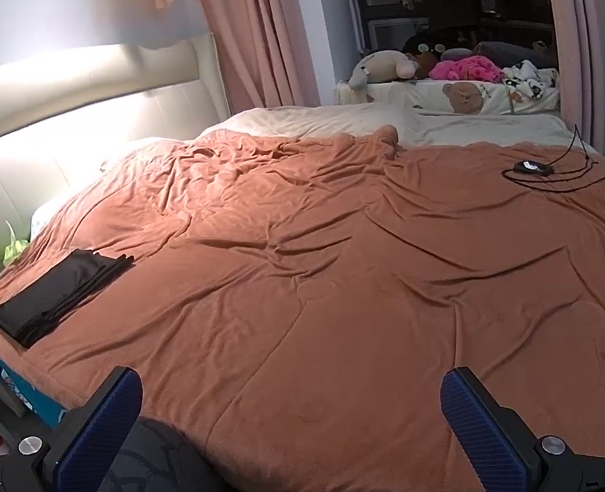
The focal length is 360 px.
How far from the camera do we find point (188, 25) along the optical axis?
4.895ft

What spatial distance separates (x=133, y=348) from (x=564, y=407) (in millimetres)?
409

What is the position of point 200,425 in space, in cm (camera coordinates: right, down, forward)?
(-7.9, 14.0, 25.6)

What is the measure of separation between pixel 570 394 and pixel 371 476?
168mm

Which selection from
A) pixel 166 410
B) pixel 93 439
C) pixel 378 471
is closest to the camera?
pixel 93 439

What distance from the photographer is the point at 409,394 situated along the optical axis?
25.8 cm

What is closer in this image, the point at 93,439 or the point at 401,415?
the point at 93,439

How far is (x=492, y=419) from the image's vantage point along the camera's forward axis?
0.249ft

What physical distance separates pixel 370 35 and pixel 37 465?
6.923ft

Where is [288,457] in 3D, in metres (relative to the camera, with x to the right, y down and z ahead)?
(-0.009, 0.143, 0.221)

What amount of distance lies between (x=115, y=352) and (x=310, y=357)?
0.212 m

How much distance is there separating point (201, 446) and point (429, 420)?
16.8 centimetres

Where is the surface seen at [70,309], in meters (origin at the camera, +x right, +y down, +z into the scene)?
(-0.325, 0.083, 0.436)

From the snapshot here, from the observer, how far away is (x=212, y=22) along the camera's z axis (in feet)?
4.919

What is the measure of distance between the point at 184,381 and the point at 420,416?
0.677 feet

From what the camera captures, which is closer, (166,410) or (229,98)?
(166,410)

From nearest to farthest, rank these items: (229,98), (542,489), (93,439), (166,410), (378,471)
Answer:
(542,489) < (93,439) < (378,471) < (166,410) < (229,98)

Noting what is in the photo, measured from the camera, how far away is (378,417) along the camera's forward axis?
242mm

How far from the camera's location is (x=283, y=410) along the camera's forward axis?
263 mm

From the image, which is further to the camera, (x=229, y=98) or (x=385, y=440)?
(x=229, y=98)

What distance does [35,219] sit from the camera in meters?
0.743

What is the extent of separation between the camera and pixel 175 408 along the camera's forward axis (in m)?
0.275

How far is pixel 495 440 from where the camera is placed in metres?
0.071
